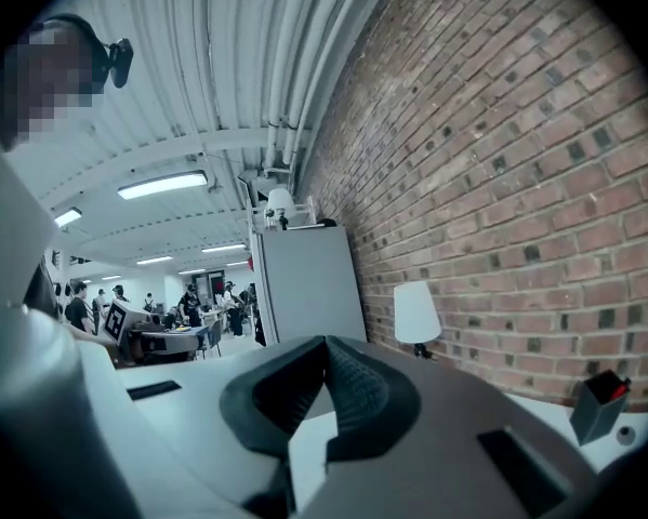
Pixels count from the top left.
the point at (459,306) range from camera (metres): 0.44
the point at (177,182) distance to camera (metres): 1.35
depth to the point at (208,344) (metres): 2.05
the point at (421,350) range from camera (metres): 0.48
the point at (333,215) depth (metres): 1.26
